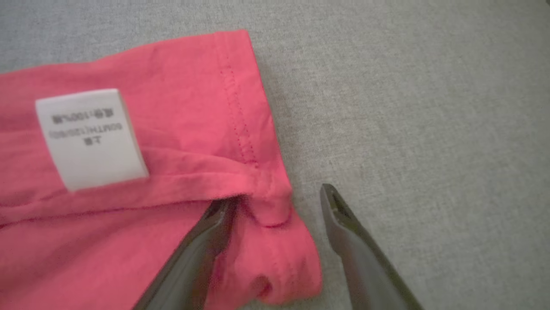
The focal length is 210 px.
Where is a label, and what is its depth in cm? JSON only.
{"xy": [83, 117], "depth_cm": 6.7}
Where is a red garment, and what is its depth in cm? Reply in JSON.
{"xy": [90, 239], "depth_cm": 8.7}
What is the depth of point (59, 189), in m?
0.08
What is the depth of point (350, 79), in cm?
12.3
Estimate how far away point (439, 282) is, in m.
0.10
